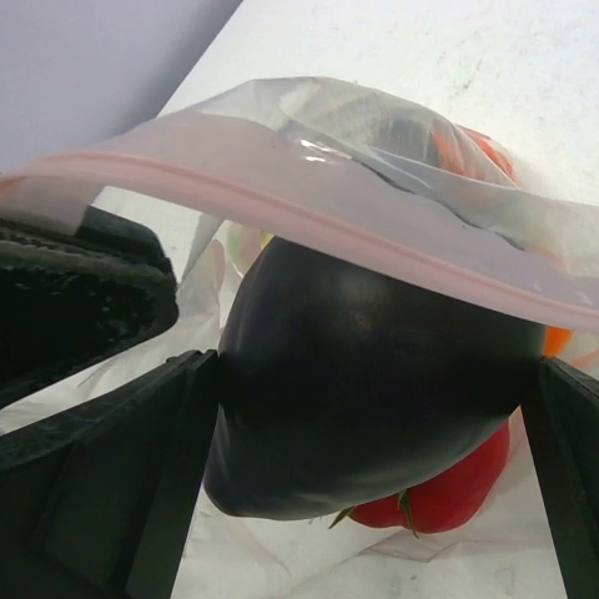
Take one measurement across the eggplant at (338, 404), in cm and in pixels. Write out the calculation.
Actual span ~ 6.5 cm
Opposite edges: (220, 365), (472, 448)
Span in the image = sqrt((472 - 220)**2 + (448 - 365)**2) = 265 px
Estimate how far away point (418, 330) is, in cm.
11.4
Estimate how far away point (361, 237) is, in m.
0.076
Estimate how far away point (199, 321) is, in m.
0.394
